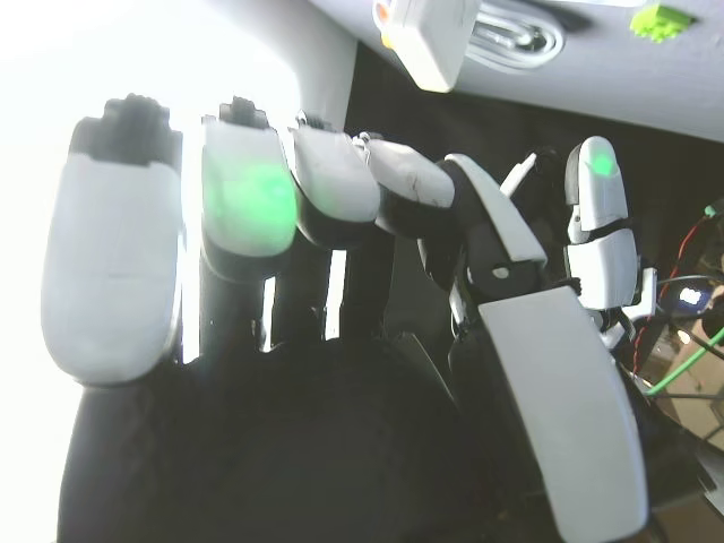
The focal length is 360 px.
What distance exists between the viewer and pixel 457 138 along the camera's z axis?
0.71 metres

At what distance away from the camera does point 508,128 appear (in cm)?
67.9

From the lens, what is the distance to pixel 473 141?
70.3 centimetres

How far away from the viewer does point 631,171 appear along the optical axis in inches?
24.96

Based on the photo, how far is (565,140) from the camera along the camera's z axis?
0.66 m

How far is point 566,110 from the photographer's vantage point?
61.1cm

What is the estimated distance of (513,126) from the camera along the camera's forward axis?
67.5 centimetres

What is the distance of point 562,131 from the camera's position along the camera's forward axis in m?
0.65

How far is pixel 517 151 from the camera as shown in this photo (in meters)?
0.69
